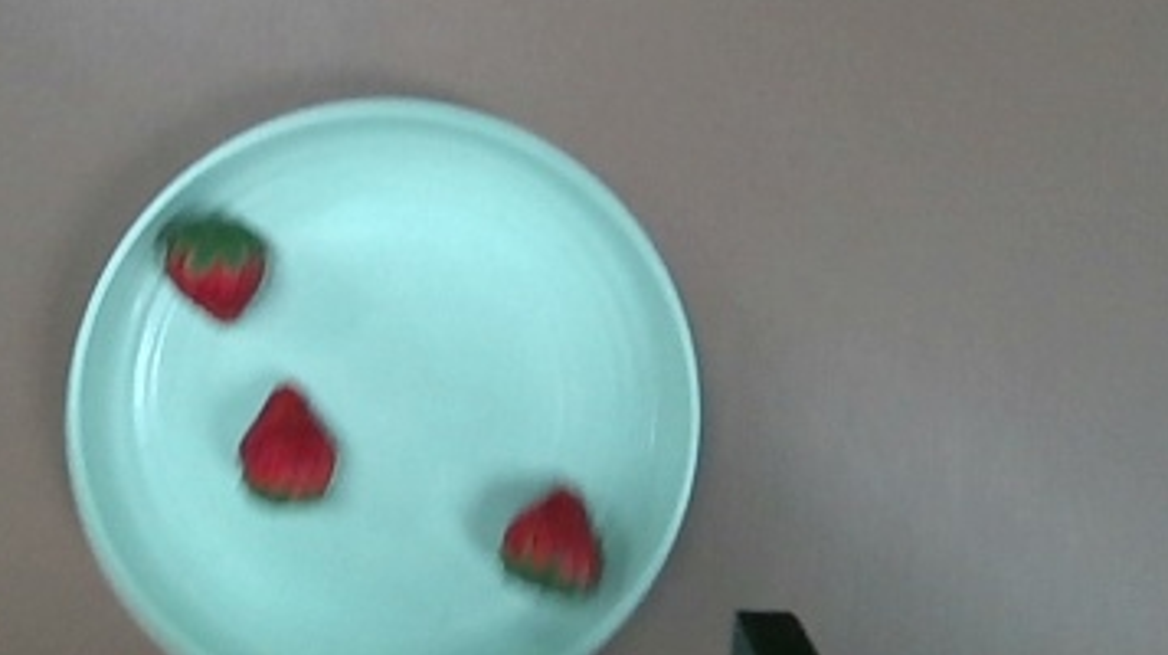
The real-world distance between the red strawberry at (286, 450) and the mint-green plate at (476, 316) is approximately 75 mm.
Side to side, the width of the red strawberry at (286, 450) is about 29 mm.
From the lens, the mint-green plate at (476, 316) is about 417 mm away.
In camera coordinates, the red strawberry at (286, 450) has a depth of 393 mm.
